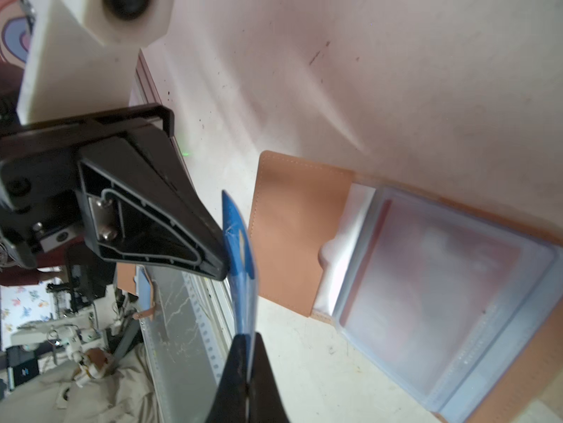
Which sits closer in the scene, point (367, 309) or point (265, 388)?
point (265, 388)

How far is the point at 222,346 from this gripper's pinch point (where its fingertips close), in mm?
246

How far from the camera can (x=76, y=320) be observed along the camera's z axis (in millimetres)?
774

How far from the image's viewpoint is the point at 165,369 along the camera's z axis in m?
0.52

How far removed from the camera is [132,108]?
5.13 inches

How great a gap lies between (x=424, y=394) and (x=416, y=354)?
20mm

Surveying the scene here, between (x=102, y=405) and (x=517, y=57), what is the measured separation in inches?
45.83

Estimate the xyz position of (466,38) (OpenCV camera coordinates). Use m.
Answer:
(0.079, -0.070, 0.114)

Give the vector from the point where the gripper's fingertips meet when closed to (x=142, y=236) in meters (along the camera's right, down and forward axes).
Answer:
(-0.067, -0.037, 0.034)

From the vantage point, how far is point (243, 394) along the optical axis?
0.06m

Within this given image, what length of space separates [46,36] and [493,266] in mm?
189

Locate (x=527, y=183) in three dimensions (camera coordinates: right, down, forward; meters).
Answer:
(0.096, -0.010, 0.108)

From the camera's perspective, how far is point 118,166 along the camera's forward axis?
0.10 meters

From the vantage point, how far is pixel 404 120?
0.440ft

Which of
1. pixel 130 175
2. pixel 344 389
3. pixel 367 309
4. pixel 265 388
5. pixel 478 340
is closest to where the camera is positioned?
pixel 265 388

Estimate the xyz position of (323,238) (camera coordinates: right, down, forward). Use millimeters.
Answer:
(26, 17, 161)

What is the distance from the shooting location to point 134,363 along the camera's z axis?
82.6 cm

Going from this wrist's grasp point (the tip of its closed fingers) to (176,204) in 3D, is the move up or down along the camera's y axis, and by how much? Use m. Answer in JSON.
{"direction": "up", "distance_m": 0.053}

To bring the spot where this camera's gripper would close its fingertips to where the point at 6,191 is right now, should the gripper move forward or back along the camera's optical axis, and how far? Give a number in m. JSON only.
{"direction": "back", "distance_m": 0.019}

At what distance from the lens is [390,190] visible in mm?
137

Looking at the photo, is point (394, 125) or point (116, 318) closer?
point (394, 125)

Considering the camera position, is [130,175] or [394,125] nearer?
[130,175]

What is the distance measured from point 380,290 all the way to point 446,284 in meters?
0.03

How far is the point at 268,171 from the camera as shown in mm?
155

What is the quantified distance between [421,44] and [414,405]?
0.605 ft

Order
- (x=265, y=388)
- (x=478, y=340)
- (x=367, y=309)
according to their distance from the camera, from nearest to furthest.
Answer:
(x=265, y=388) < (x=478, y=340) < (x=367, y=309)

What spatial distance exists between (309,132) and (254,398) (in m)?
0.15
